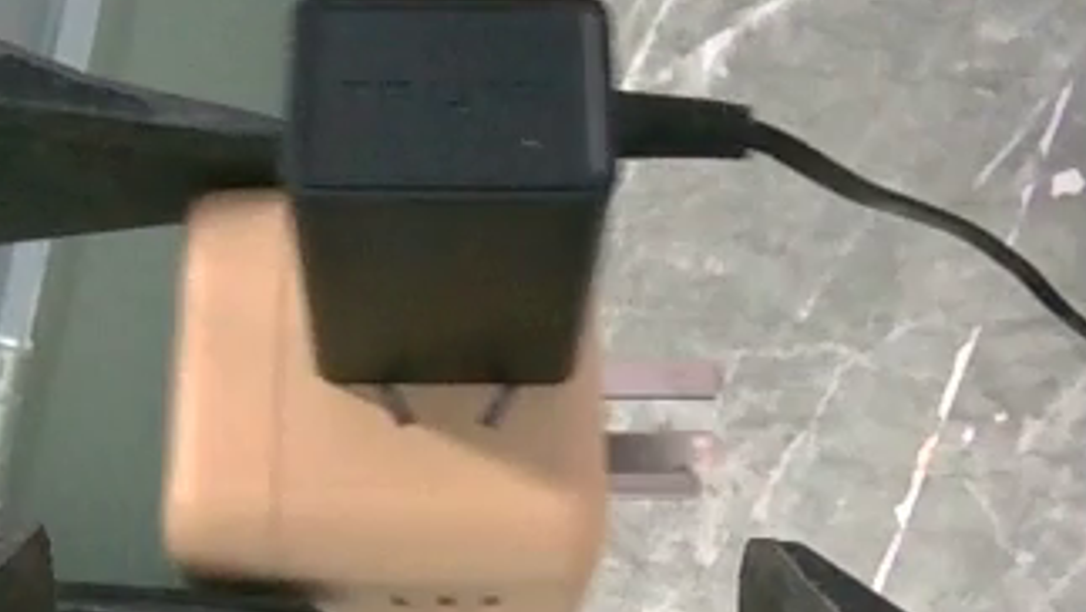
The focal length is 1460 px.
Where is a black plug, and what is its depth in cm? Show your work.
Pixel: (445, 136)
Opposite edges: (287, 189), (613, 189)
Apparent size = 613 - 287 = 326 px
True size ~ 3.3 cm
Distance = focal length * true size / apparent size = 1460 * 3.3 / 326 = 14.8 cm
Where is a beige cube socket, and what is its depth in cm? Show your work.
Pixel: (405, 499)
Opposite edges: (174, 406), (603, 442)
Apparent size = sqrt((603 - 174)**2 + (442 - 406)**2) = 431 px
True size ~ 5.6 cm
Distance = focal length * true size / apparent size = 1460 * 5.6 / 431 = 19.0 cm
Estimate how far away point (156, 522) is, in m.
0.596
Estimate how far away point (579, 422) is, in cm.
18.9
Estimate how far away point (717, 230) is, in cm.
40.7
